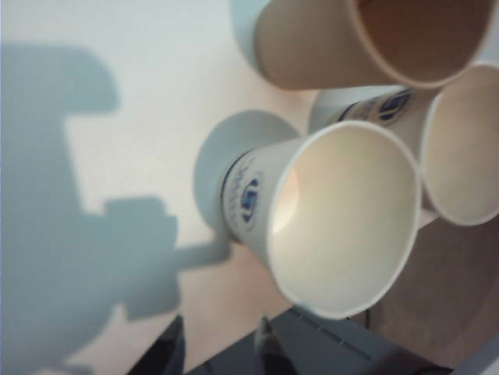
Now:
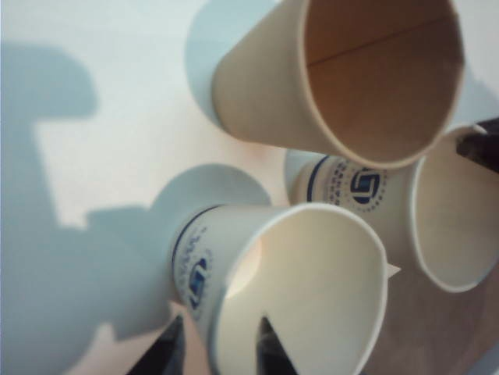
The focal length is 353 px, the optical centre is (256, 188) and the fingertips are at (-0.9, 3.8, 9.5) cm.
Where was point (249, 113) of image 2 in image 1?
[292, 52]
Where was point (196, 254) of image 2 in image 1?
[246, 179]
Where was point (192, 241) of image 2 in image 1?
[241, 171]
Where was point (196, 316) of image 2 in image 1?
[249, 227]
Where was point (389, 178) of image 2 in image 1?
[415, 99]
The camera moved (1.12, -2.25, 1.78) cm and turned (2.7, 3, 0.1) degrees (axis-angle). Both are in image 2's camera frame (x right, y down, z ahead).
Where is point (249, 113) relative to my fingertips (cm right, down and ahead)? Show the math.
Match in image 1: (292, 52)
Lens distortion: small
With the camera's turn undone = (292, 52) rotated by (-2.7, -3, -0.1) degrees = (273, 71)
Disparity in y = 71 − 113 = -42 px
Pixels from centre = 71 − 188 = -117 px
Depth = (focal length × move down − pixels from centre × move ahead) ÷ disparity = (353 × (-2.25) − (-117) × 1.78) ÷ (-42) = (-794.25 − (-208.26)) ÷ (-42) = -585.99 ÷ (-42) = 14.0 cm
Right of the camera = (x − centre x) × depth ÷ focal length = (249 − 256) × 14.0 ÷ 353 = -0.3 cm
Down from the camera = (y − centre y) × depth ÷ focal length = (113 − 188) × 14.0 ÷ 353 = -3.0 cm
From the fingertips = (right, down, depth) − fingertips = (-0.3, -3.0, 14.0) − (-0.9, 3.8, 9.5) = (0.6, -6.8, 4.5) cm
Between the fingers? no
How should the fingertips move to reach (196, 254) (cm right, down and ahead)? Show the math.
Match in image 1: (246, 179)
Lens distortion: small
With the camera's turn undone = (246, 179) rotated by (-2.7, -3, -0.1) degrees = (227, 196)
Disparity in y = 196 − 254 = -58 px
Pixels from centre = 196 − 188 = 8 px
Depth = (focal length × move down − pixels from centre × move ahead) ÷ disparity = (353 × (-2.25) − 8 × 1.78) ÷ (-58) = (-794.25 − 14.24) ÷ (-58) = -808.49 ÷ (-58) = 13.9 cm
Right of the camera = (x − centre x) × depth ÷ focal length = (196 − 256) × 13.9 ÷ 353 = -2.4 cm
Down from the camera = (y − centre y) × depth ÷ focal length = (254 − 188) × 13.9 ÷ 353 = 2.6 cm
From the fingertips = (right, down, depth) − fingertips = (-2.4, 2.6, 13.9) − (-0.9, 3.8, 9.5) = (-1.5, -1.2, 4.4) cm
Between the fingers? no
